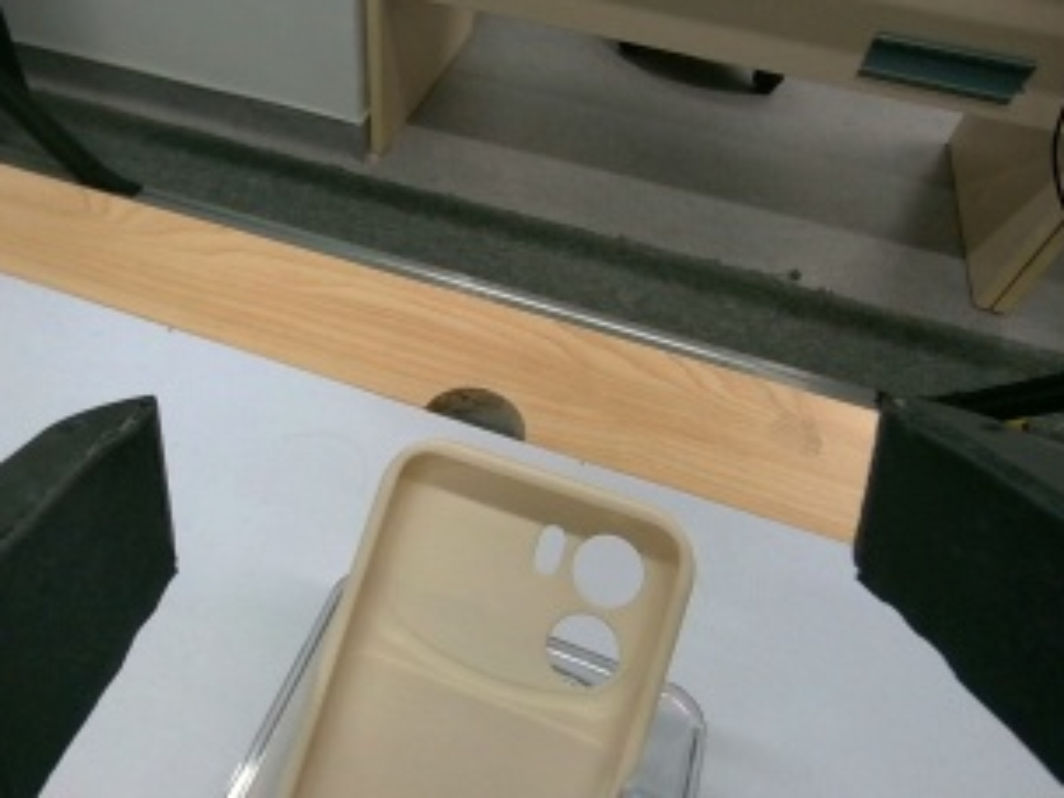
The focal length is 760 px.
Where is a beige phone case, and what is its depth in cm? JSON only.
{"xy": [446, 715], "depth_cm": 19.3}
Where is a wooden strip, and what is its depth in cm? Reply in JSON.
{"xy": [712, 432], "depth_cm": 36.1}
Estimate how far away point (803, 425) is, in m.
0.363
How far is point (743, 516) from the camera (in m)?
0.307
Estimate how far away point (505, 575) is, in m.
0.198
